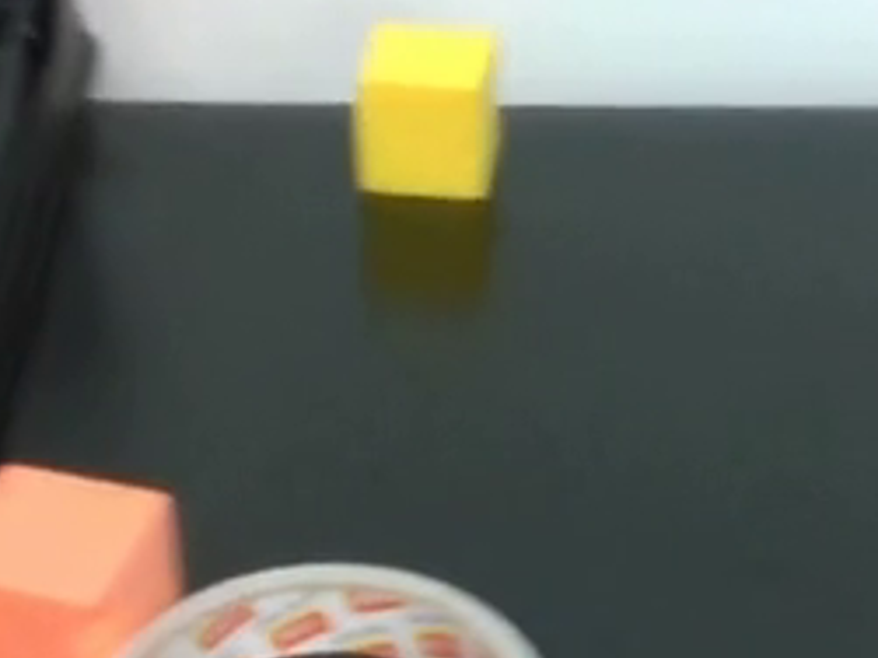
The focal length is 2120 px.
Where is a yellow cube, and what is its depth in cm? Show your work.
Location: (428, 120)
Opposite edges: (426, 29), (426, 197)
Apparent size = 197 - 29 = 168 px
True size: about 4.8 cm
Depth = focal length * true size / apparent size = 2120 * 4.8 / 168 = 60.6 cm
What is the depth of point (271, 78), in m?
0.684
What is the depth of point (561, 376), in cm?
54.9
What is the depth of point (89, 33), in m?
0.669
